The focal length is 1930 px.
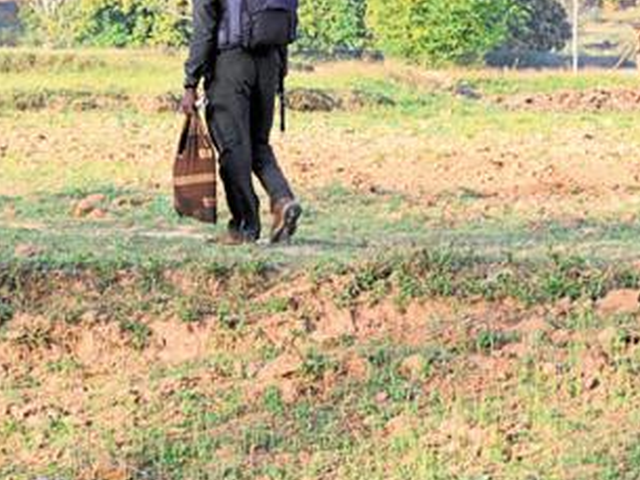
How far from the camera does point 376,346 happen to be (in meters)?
8.67

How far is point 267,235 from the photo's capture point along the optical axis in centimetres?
1164

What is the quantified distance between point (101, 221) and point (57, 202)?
1283mm

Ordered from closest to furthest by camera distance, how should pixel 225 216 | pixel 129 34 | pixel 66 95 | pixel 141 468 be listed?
pixel 141 468, pixel 225 216, pixel 66 95, pixel 129 34

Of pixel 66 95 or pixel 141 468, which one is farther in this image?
pixel 66 95

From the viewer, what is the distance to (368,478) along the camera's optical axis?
7337mm

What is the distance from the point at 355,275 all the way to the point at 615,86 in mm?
20509

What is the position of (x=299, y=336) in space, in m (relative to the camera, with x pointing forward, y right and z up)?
(8.89, -0.10, -0.44)

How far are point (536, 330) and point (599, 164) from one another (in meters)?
8.53

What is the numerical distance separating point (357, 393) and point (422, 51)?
133ft

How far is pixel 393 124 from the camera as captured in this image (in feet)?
74.5

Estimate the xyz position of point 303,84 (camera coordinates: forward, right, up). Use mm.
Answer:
(29670, -260, 2391)

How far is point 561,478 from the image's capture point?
7103 millimetres

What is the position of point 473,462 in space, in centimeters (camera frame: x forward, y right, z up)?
(740, 59, -85)

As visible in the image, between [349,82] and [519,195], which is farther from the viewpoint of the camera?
[349,82]

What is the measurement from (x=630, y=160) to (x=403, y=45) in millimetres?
32048

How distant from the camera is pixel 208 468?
758 cm

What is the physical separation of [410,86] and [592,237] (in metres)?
19.2

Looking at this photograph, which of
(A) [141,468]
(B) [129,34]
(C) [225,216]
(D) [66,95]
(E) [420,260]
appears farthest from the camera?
(B) [129,34]

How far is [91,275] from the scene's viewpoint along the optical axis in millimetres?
9685

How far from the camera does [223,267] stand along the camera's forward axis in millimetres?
9599

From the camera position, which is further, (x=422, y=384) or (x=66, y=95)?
(x=66, y=95)

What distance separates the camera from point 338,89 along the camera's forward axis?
2787cm
